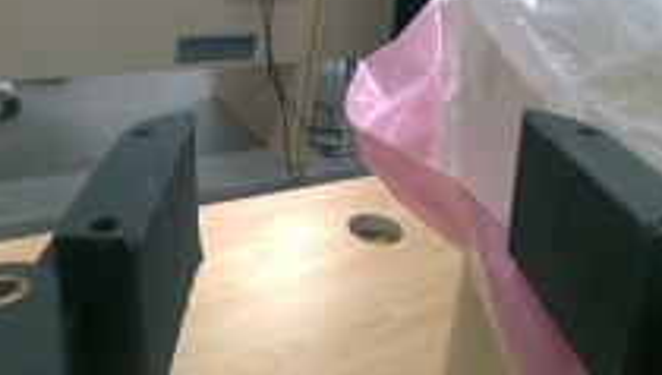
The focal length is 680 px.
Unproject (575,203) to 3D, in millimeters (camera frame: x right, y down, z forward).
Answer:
(30, 2, 86)

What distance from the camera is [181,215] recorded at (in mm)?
95

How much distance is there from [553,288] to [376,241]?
50.0 centimetres

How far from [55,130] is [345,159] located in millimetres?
832

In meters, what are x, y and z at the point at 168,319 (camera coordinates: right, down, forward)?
(-0.021, 0.017, 0.089)

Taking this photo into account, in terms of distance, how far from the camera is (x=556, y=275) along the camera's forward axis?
91 mm

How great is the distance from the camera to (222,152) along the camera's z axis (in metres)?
1.939

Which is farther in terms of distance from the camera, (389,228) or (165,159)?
(389,228)

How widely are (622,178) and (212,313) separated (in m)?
0.420

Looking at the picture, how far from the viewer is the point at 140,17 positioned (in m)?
1.483

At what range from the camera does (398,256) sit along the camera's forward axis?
0.576 meters

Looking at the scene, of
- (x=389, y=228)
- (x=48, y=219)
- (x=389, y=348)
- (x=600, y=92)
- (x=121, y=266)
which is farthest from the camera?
(x=48, y=219)

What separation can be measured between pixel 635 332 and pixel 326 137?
197.0 centimetres

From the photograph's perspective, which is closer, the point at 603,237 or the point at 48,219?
the point at 603,237

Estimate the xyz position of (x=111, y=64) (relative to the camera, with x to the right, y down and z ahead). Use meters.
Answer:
(-0.499, -0.279, 1.507)

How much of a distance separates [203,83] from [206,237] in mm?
1864

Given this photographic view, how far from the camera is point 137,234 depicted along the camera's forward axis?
7.4 cm

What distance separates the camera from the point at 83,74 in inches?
58.45

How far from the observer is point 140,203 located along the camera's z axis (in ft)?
0.261

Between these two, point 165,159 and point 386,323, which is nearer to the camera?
point 165,159

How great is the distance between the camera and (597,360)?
0.271ft

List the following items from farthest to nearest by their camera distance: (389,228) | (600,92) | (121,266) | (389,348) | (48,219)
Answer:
1. (48,219)
2. (389,228)
3. (389,348)
4. (600,92)
5. (121,266)

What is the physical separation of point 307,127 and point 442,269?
1.315 m
